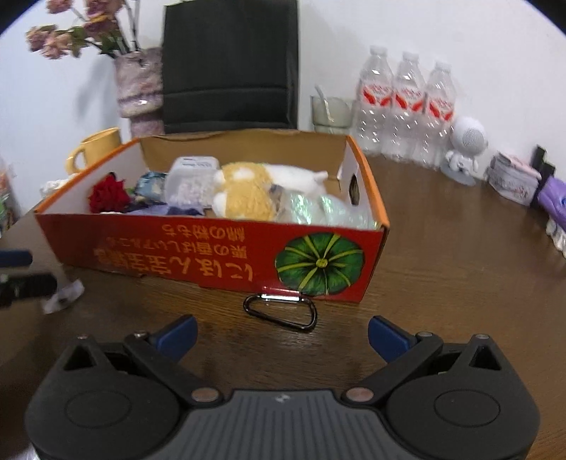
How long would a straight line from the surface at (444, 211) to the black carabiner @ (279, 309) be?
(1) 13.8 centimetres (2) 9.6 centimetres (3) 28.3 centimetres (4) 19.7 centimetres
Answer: 3
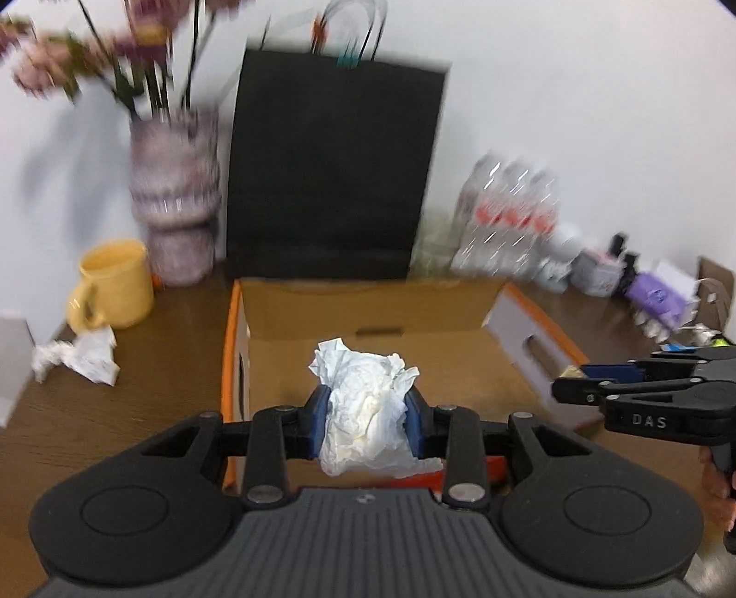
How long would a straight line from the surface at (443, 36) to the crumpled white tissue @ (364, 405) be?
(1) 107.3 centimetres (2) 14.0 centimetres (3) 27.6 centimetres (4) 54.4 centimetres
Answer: 4
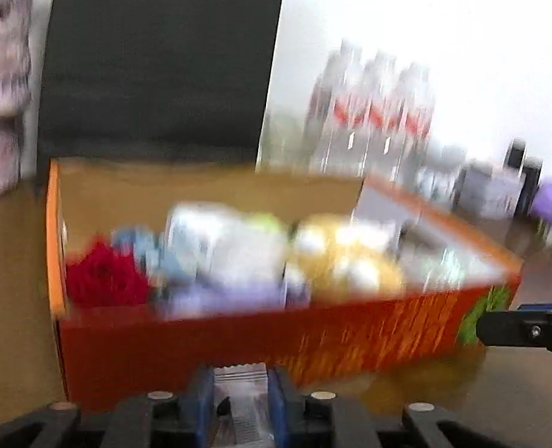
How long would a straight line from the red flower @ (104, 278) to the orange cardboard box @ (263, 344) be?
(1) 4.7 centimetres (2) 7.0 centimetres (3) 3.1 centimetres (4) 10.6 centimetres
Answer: 4
